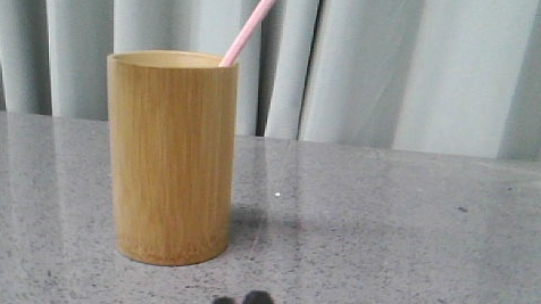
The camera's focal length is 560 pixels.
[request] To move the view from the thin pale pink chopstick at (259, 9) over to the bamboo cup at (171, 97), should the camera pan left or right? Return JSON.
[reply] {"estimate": "left"}
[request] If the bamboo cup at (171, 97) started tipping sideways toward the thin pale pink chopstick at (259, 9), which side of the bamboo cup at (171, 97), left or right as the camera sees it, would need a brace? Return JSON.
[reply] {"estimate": "right"}
